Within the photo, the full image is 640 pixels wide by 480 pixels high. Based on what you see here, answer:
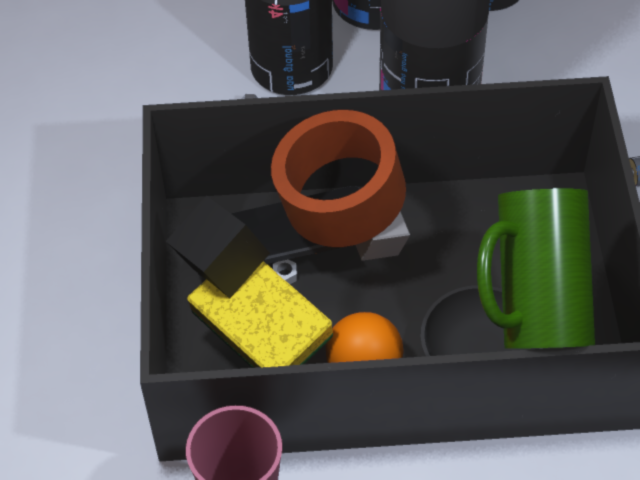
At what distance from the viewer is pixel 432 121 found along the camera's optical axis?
1.195m

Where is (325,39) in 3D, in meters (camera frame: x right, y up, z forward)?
(0.005, 0.179, 1.286)

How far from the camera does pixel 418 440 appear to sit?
1.110 metres

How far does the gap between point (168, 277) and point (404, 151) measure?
0.743 ft

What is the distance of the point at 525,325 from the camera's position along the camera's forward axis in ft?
3.347

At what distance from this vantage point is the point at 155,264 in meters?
1.118

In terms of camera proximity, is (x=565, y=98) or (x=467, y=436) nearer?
(x=467, y=436)

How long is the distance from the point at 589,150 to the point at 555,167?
0.036m

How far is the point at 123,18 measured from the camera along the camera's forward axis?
4.560 ft

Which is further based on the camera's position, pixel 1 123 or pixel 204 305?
pixel 1 123

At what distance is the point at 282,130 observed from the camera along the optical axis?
119.2 cm

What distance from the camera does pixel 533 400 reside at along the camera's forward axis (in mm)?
1070

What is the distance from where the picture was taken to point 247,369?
1.018 m

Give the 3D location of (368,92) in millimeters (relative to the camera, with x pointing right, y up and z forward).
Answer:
(39, 120, 1168)

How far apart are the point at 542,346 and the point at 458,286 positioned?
0.191 m

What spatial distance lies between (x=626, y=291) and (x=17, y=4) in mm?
660
